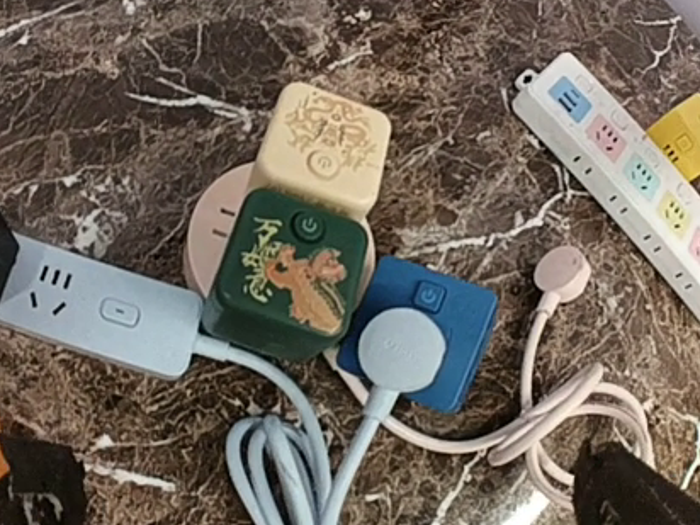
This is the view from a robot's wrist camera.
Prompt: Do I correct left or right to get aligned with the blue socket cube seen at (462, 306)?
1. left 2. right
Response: 2

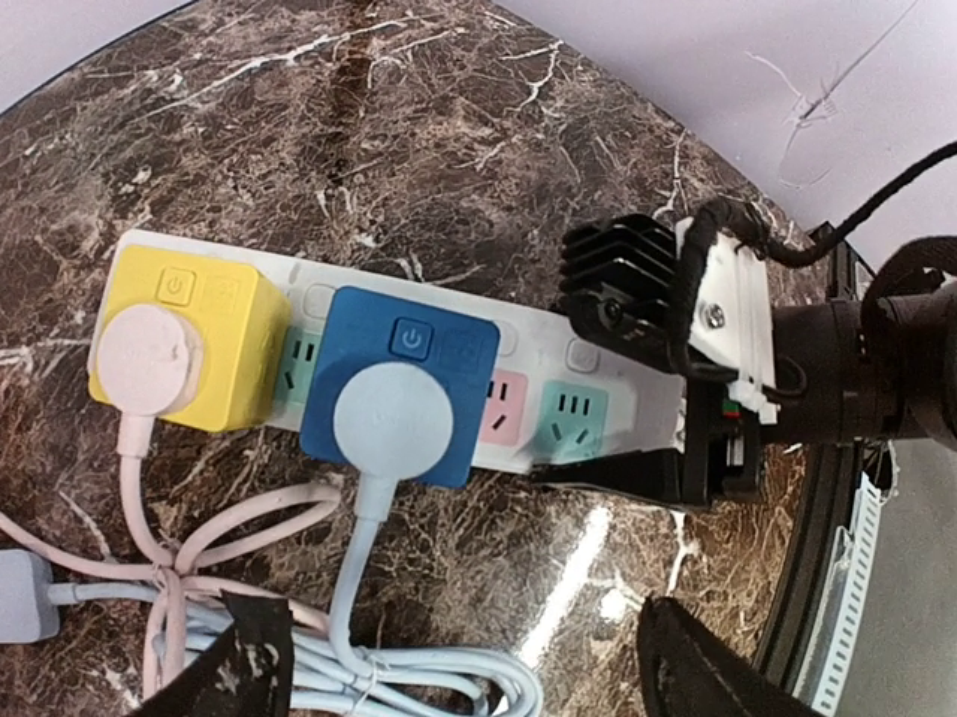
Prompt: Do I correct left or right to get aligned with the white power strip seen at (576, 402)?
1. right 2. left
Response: 1

